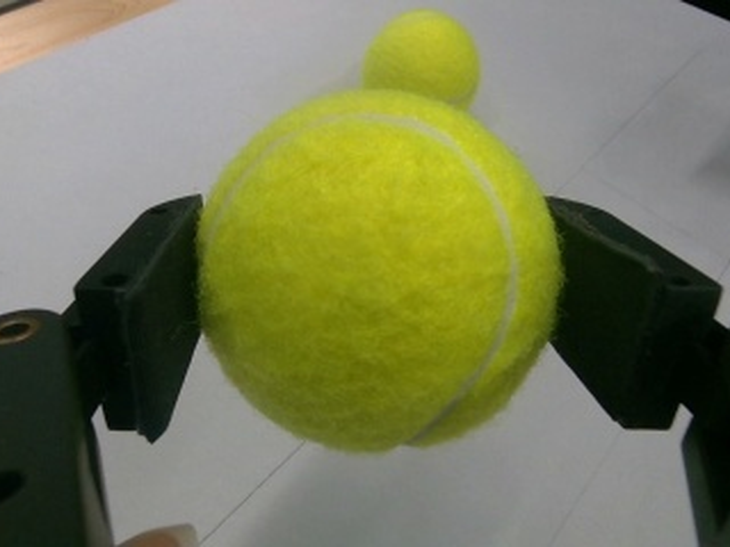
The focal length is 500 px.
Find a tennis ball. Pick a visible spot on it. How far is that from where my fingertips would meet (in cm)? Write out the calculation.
Where the fingertips would meet: at (359, 252), depth ≈ 10.8 cm
Tennis ball: at (379, 256), depth ≈ 7.9 cm
Ahead = object depth - fingertip depth = 7.9 - 10.8 = -2.9 cm
Right of the fingertips ≈ 0.2 cm
Down from the fingertips ≈ 0.2 cm
Straight-line distance = sqrt(ahead^2 + right^2 + down^2) = sqrt((-2.9)^2 + 0.2^2 + 0.2^2) = 2.9 cm
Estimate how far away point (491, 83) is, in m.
0.338
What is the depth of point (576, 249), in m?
0.096
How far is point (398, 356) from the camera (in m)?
0.081
